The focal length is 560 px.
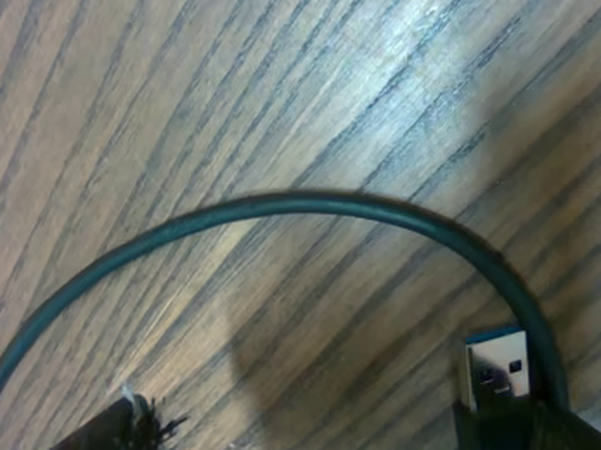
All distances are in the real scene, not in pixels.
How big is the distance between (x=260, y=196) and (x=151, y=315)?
0.040 meters

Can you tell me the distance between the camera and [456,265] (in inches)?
4.00

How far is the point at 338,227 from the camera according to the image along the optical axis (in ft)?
0.357

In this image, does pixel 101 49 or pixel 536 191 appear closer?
pixel 536 191

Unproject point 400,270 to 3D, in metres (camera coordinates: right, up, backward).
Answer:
(0.019, -0.009, -0.106)

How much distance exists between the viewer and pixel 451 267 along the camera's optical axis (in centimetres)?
10.2

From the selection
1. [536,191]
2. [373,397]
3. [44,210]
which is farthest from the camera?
[44,210]

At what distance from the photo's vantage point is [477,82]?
0.307 ft

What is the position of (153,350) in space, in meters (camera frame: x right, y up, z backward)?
(-0.033, -0.029, -0.133)

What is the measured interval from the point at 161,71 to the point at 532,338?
8.8 cm

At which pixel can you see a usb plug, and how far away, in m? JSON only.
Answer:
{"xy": [504, 366], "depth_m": 0.099}

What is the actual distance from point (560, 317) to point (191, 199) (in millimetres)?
76

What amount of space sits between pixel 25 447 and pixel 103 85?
10.1cm

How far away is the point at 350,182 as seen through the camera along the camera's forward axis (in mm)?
106

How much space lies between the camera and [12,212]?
140 mm

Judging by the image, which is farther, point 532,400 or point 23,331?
point 23,331

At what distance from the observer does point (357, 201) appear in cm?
10.6

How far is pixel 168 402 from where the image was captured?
0.441ft
